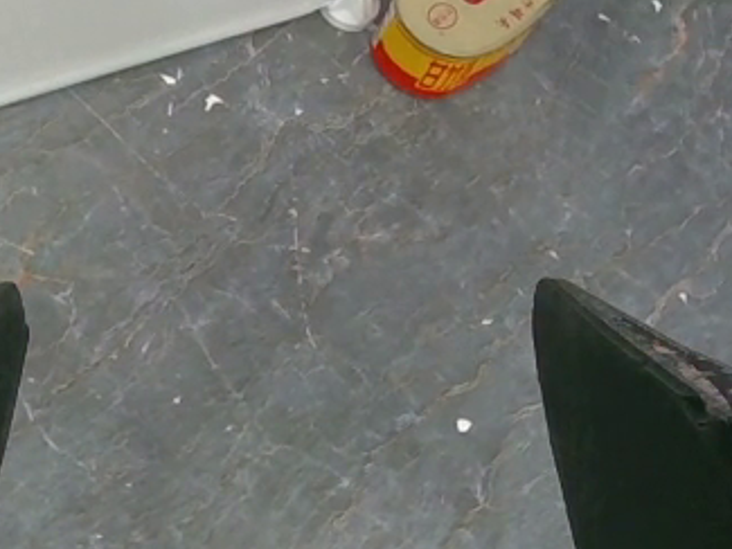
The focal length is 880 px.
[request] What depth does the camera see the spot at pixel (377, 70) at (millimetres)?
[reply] ~487 mm.
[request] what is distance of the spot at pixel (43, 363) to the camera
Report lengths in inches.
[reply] ~14.7 in.
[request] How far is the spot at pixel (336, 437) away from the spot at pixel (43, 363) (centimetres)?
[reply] ~13.4 cm.
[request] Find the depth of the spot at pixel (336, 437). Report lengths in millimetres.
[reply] ~408 mm.
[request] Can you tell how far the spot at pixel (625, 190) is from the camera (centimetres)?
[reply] ~51.7 cm.
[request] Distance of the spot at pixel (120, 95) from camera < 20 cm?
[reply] No.
